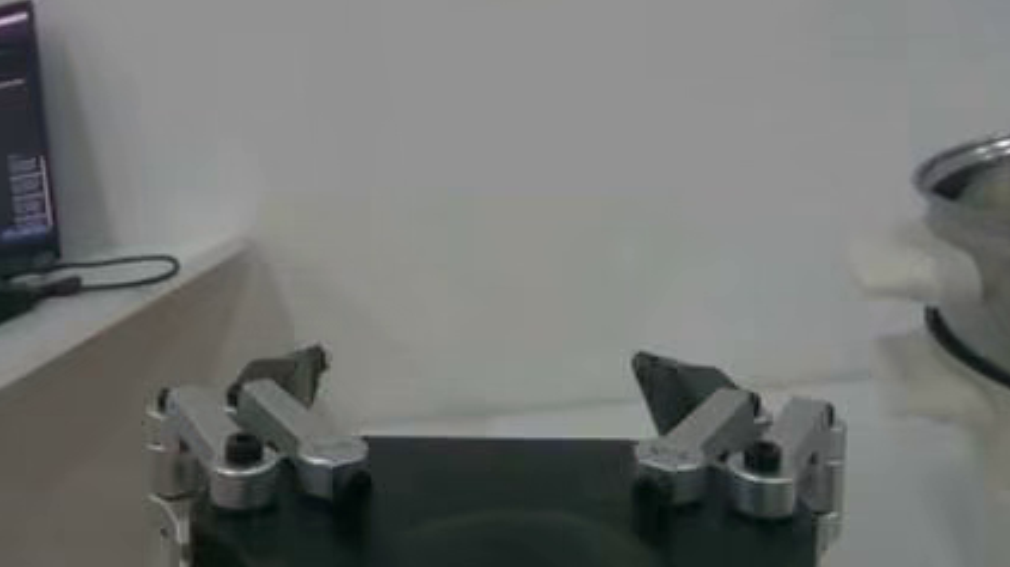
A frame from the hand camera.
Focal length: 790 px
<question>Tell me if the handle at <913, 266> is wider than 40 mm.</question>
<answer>yes</answer>
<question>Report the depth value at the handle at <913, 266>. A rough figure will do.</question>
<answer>349 mm</answer>
